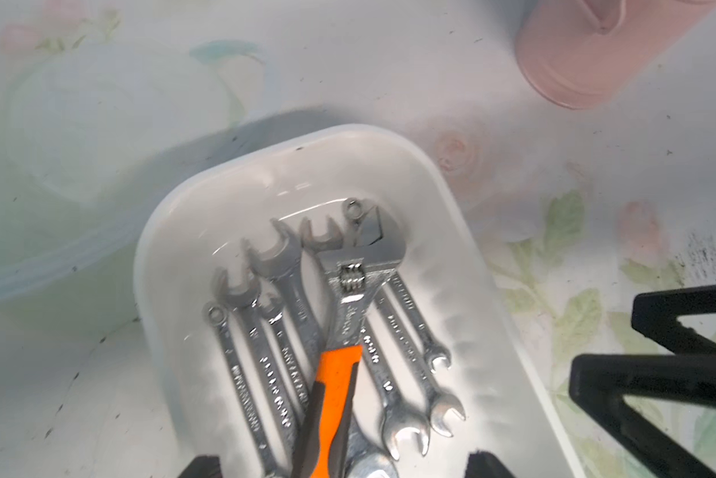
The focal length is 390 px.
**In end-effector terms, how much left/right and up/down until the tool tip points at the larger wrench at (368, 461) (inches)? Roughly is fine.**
Right 1 in / down 5 in

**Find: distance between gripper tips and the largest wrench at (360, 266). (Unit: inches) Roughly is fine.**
About 6 in

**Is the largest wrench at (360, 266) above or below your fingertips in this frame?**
Above

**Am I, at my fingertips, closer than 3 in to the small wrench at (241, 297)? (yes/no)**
No

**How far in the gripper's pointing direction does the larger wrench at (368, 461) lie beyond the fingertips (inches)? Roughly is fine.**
About 3 in

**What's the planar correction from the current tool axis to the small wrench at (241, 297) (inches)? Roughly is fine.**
Left 2 in / down 2 in

